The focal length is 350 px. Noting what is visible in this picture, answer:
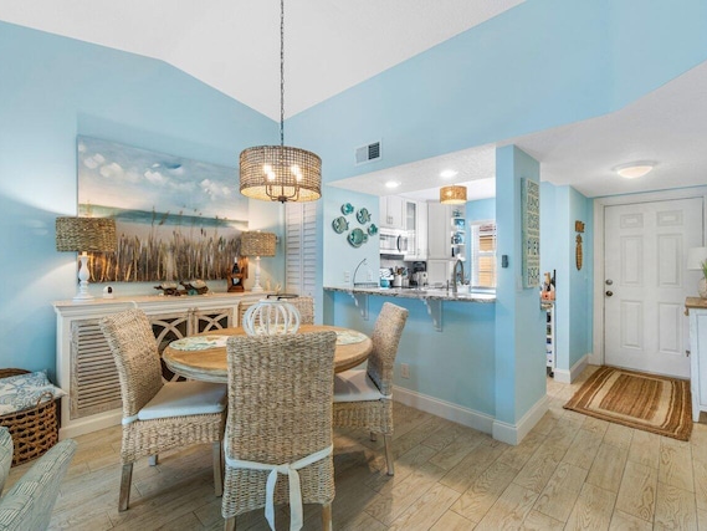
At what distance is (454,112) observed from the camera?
2691 mm

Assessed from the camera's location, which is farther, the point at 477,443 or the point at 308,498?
the point at 477,443

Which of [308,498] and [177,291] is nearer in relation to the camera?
[308,498]

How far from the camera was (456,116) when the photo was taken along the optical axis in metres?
2.68

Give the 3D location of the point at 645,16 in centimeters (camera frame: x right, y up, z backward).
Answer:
(153, 130, -179)

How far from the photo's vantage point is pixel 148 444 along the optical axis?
184 centimetres

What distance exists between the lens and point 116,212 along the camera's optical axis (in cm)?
312

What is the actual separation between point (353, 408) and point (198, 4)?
3193 millimetres

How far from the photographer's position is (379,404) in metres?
2.13

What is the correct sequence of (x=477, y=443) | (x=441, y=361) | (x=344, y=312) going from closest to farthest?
(x=477, y=443) < (x=441, y=361) < (x=344, y=312)

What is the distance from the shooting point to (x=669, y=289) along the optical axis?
3907 millimetres

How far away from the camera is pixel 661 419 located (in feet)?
9.29

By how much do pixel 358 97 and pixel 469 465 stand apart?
10.7 feet

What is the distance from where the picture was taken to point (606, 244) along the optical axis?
170 inches

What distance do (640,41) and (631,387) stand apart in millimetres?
3324

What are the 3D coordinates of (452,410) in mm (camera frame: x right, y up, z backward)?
(834, -1215, -2886)

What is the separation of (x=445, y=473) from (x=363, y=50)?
327 centimetres

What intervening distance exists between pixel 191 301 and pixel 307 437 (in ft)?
7.03

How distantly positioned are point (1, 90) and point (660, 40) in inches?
168

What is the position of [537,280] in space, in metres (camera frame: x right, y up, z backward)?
(1.51, -0.12, -2.82)

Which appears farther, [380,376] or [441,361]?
[441,361]

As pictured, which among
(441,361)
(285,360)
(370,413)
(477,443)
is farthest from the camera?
(441,361)

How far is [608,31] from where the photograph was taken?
6.54 feet
